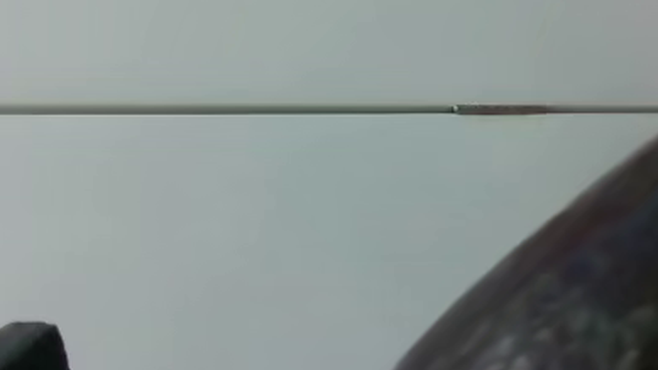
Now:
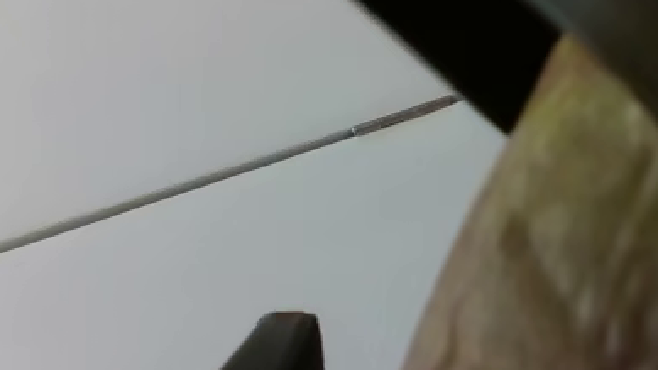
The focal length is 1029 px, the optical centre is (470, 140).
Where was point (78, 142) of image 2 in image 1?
[228, 45]
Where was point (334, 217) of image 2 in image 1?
[424, 177]
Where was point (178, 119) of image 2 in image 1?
[316, 51]
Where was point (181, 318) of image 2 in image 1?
[277, 223]
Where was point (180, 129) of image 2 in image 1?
[315, 61]
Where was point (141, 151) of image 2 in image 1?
[278, 69]
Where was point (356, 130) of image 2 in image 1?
[457, 109]
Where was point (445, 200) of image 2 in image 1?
[520, 192]
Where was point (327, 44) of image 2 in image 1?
[455, 27]
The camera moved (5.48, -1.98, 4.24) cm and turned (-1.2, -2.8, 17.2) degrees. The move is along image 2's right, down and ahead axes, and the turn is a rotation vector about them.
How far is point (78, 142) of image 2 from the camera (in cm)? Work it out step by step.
Same point in image 1: (228, 45)
Lens distortion: small
With the camera's turn undone = (228, 45) rotated by (1.2, 2.8, -17.2) degrees = (259, 92)
Disparity in x = 259 - 78 = 181 px
Pixels from centre = 259 - 470 = -211 px
Depth = (focal length × move right - pixels from centre × move ahead) / disparity = (1029 × 5.48 - (-211) × 4.24) / 181 = (5638.92 - (-894.64)) / 181 = 6533.56 / 181 = 36.1 cm
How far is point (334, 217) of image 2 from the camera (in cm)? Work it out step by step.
Same point in image 1: (424, 177)
Lens distortion: small
With the camera's turn undone = (424, 177) rotated by (1.2, 2.8, -17.2) degrees = (483, 160)
Disparity in x = 483 - 334 = 149 px
Pixels from centre = 483 - 470 = 13 px
Depth = (focal length × move right - pixels from centre × move ahead) / disparity = (1029 × 5.48 - 13 × 4.24) / 149 = (5638.92 - 55.12) / 149 = 5583.8 / 149 = 37.5 cm
